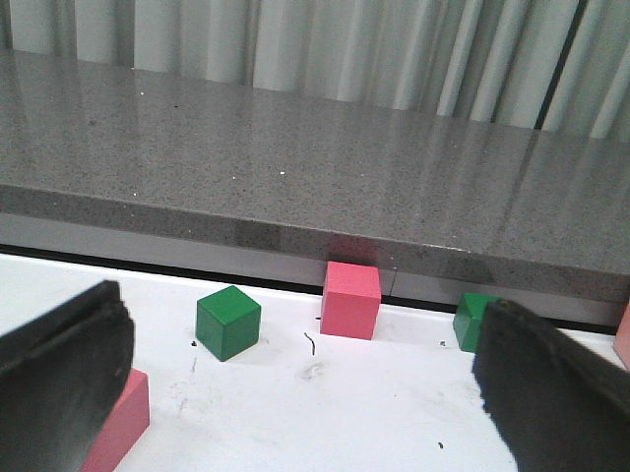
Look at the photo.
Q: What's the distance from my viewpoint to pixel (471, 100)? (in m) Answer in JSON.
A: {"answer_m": 1.146}
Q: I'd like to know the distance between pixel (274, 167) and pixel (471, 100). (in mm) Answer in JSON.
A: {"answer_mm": 642}
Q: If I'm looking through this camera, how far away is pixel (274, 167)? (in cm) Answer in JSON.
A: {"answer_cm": 71.2}
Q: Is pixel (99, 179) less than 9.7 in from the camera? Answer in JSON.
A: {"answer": false}
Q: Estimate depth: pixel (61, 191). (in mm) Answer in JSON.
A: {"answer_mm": 565}
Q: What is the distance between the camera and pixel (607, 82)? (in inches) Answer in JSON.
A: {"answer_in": 43.2}
